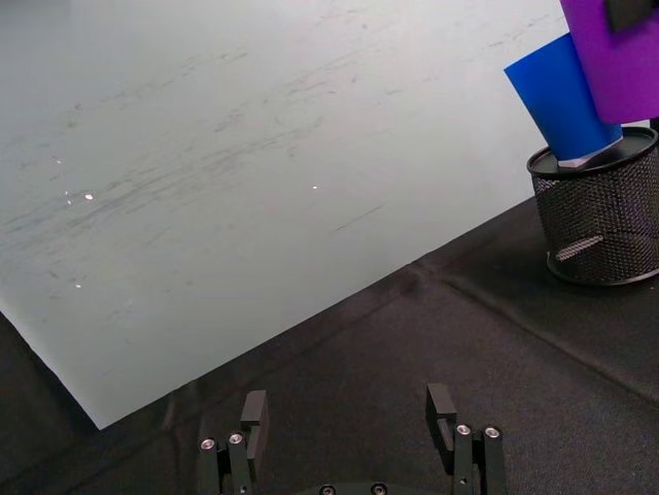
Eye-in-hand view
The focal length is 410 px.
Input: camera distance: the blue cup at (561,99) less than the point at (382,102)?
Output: Yes.
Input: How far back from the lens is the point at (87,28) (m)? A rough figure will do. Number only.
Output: 0.53
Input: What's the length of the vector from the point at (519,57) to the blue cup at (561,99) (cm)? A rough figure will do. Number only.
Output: 59
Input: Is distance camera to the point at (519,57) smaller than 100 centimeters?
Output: Yes.
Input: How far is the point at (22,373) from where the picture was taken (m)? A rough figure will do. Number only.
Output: 0.56
